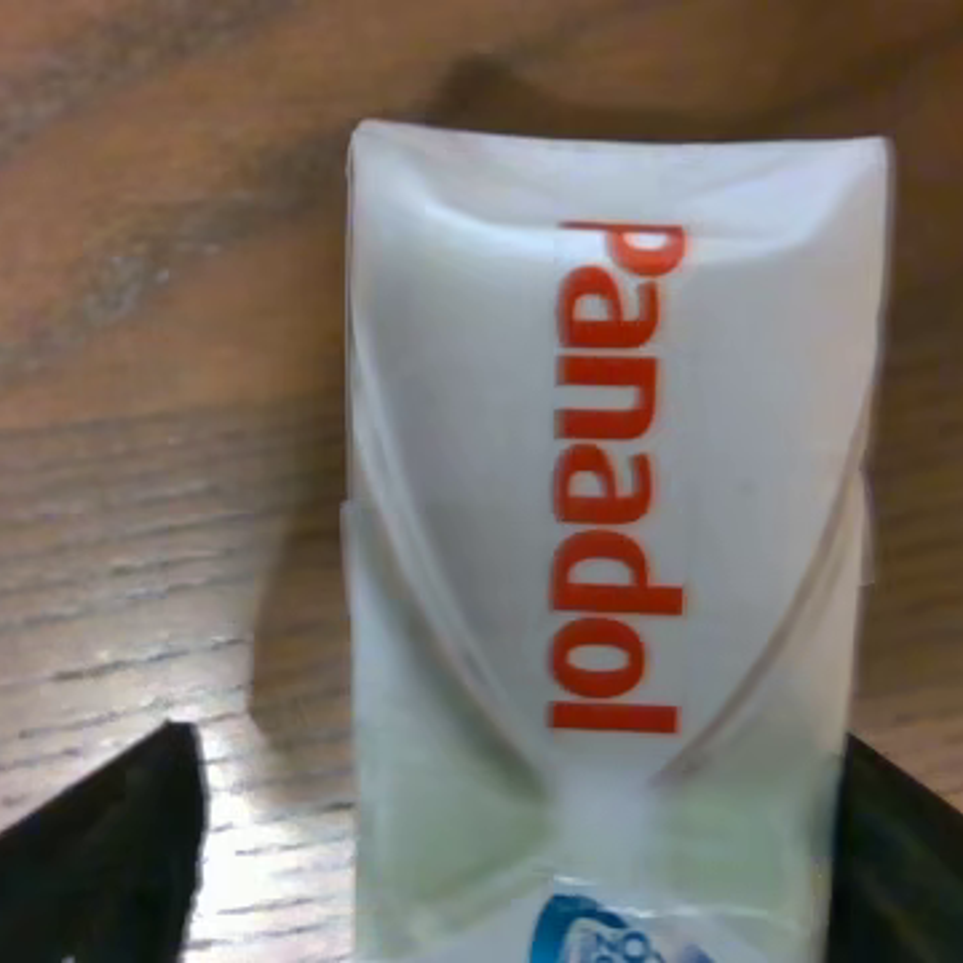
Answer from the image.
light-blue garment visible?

No.

